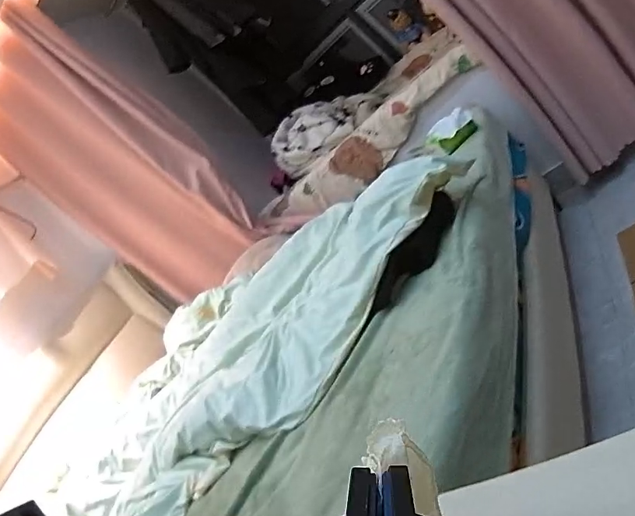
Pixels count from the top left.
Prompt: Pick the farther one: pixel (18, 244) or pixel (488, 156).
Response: pixel (18, 244)

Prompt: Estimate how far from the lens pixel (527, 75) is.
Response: around 1.32 meters

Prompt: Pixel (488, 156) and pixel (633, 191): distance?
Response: around 0.57 meters

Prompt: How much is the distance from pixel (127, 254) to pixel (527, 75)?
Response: around 2.02 meters

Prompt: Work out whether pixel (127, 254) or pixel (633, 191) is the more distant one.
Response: pixel (127, 254)

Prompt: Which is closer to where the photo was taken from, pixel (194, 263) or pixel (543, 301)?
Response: pixel (543, 301)

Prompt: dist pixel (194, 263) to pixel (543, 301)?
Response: around 1.85 meters

